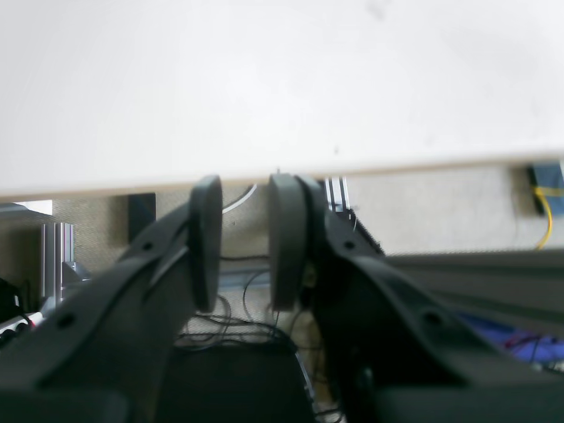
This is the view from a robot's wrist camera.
Q: How far from the camera would you say the surface at <84, 51> is? Use metres.
A: About 0.208 meters.
Q: Tell me how far it is between the surface at <483, 115> and the surface at <3, 123>. Use metres.
A: About 0.309 meters.
Q: Which one's further back, the surface at <337, 32> or the surface at <399, 315>?
A: The surface at <337, 32>.
Q: What's the z-distance of the surface at <509, 19> from the camera? Use metres.
A: About 0.213 meters.
Q: The surface at <3, 123>: less than 0.5 meters from camera?
A: Yes.
